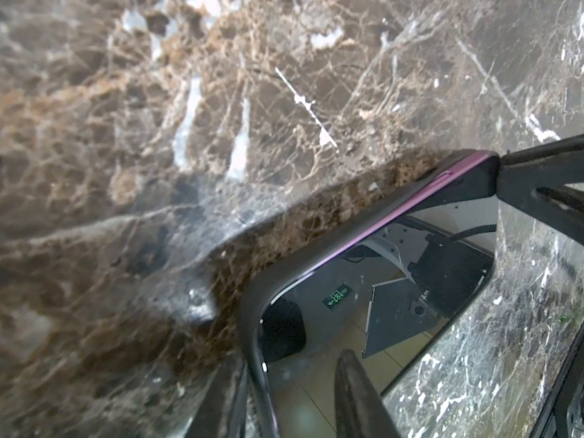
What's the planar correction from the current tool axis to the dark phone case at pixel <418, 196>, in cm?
Right by 5.0 cm and up by 2.9 cm
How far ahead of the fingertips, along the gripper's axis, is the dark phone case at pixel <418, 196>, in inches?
Approximately 1.9 in
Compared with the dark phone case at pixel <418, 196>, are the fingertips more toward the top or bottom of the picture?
Bottom
